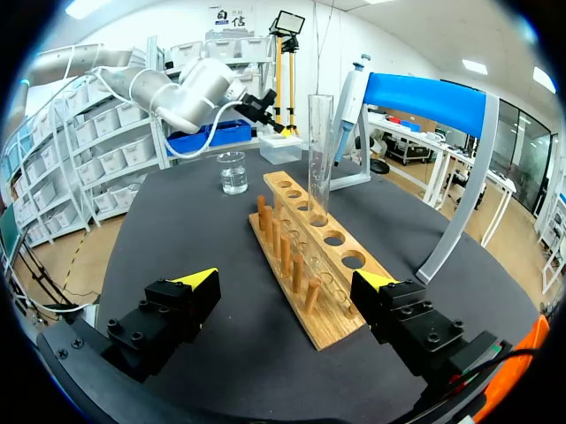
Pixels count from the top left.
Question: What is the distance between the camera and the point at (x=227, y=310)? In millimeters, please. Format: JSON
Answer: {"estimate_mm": 188}

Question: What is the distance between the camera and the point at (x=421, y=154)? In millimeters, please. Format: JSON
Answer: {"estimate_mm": 2740}

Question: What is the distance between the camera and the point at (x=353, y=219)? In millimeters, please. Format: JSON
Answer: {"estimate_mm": 330}

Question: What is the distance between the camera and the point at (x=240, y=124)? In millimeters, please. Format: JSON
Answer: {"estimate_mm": 1890}

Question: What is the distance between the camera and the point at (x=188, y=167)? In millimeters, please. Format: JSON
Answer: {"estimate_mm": 573}

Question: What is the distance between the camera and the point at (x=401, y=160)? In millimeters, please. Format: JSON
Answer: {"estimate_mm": 2784}

